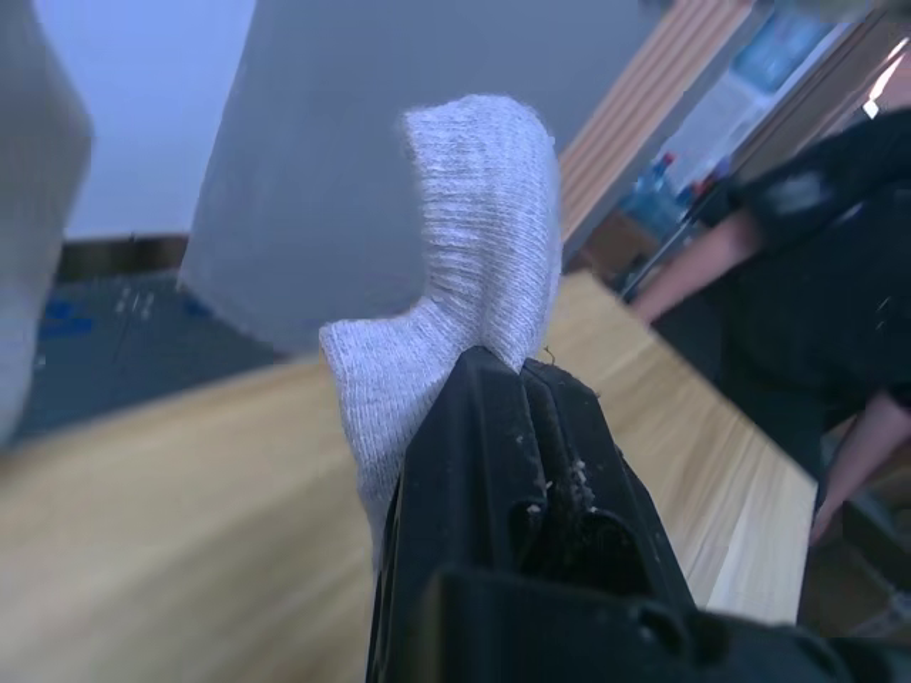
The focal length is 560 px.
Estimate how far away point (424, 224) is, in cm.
10.3
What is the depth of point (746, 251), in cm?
89.6
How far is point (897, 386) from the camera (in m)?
0.885
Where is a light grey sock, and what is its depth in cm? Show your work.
Position in the image: (481, 150)
Opposite edges: (364, 505), (521, 106)
Size in the image = sqrt((521 - 364)^2 + (505 - 106)^2) = 429 px
Actual size: about 8.0 cm
Distance from the camera = focal length * actual size / size in the image = 560 * 8.0 / 429 = 10.4 cm
